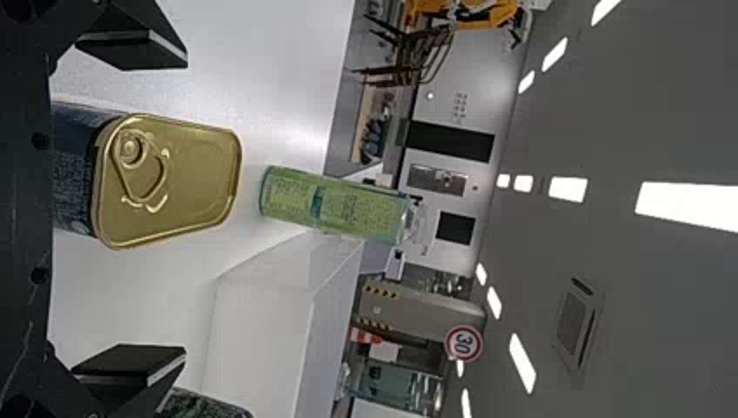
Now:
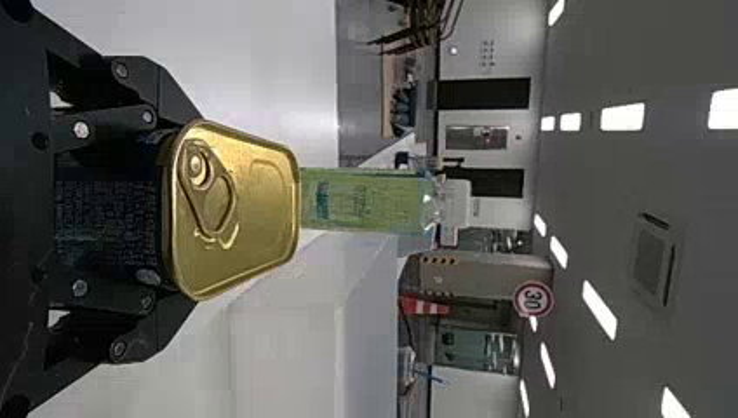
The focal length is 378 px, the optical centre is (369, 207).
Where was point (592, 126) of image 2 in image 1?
[541, 190]
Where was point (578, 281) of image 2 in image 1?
[508, 332]
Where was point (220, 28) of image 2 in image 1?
[263, 42]
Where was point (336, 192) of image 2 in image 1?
[330, 197]
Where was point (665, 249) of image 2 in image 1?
[586, 314]
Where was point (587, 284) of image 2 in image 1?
[515, 337]
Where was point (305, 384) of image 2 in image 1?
[275, 354]
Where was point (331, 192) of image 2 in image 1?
[326, 196]
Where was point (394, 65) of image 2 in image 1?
[373, 96]
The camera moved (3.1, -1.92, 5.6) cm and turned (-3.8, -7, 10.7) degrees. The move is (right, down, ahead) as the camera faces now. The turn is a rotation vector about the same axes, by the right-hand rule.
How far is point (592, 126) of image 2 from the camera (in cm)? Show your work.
In image 1: (541, 190)
Lens distortion: small
With the camera's turn undone = (541, 190) rotated by (3.8, 7, -10.7) degrees = (593, 124)
Parallax in y = 124 - 126 = -2 px, too small to triangulate
Estimated depth ≈ 565.4 cm
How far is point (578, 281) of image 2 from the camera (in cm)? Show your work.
In image 1: (508, 332)
Lens distortion: small
With the camera's turn undone = (508, 332) rotated by (3.8, 7, -10.7) degrees = (580, 278)
Parallax in y = 278 - 281 = -3 px, too small to triangulate
Estimated depth ≈ 597.0 cm
